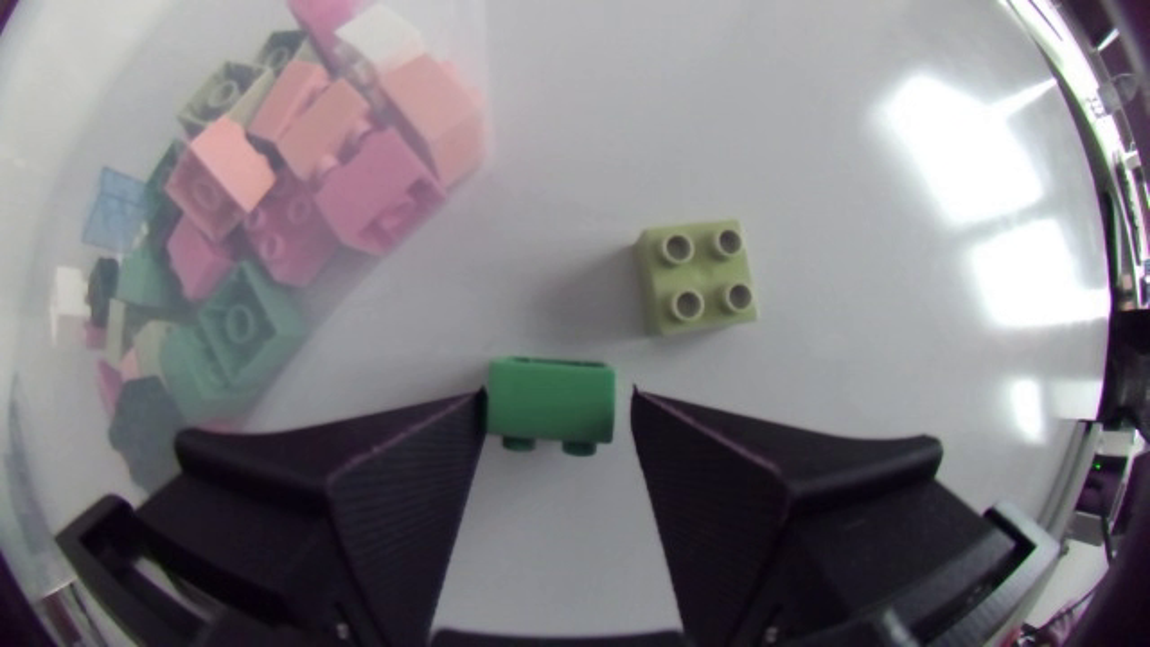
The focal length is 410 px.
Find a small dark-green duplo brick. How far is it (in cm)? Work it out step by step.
Position in the image: (552, 399)
Edge pixels: (487, 401), (616, 410)
Apparent size = sqrt((616 - 487)^2 + (410 - 401)^2) = 129 px
Real size: about 3.1 cm
Distance from the camera = focal length * real size / apparent size = 410 * 3.1 / 129 = 9.9 cm
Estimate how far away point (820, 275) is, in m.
0.130
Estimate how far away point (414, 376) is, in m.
0.129
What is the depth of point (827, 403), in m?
0.124
